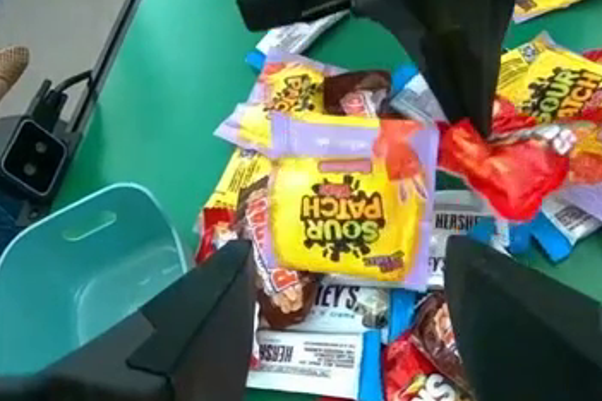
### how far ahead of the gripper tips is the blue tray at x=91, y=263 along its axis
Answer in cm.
about 20.8 centimeters

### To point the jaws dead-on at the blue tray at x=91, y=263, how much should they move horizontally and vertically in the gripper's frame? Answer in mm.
left by 134 millimeters, down by 114 millimeters

